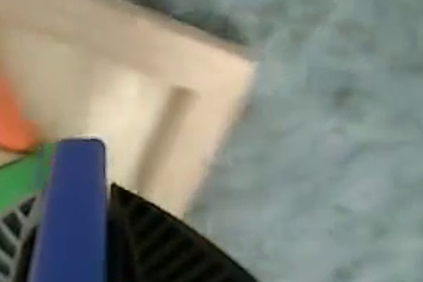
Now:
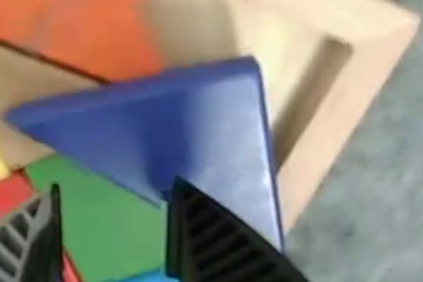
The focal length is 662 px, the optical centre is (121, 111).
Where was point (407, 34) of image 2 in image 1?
[255, 77]
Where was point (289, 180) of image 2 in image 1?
hidden
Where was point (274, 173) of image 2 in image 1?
hidden
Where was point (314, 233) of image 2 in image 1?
hidden
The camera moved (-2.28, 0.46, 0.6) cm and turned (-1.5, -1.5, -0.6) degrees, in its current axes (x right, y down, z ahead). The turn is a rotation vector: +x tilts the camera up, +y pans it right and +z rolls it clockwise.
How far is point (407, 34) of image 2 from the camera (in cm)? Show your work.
In image 1: (255, 77)
Lens distortion: small
Corrected for the turn = (255, 77) rotated by (1.5, 1.5, 0.6) degrees = (274, 61)
Shift in x = 274 − 407 = -133 px
Pixels from centre = 274 − 121 = 153 px
Depth = (focal length × move right − pixels from centre × move ahead) / shift = (662 × (-2.28) − 153 × 0.6) / (-133) = (-1509.36 − 91.8) / (-133) = -1601.16 / (-133) = 12.0 cm
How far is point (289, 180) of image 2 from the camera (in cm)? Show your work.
In image 1: hidden, so can't triangulate
Depth ≈ 13.7 cm
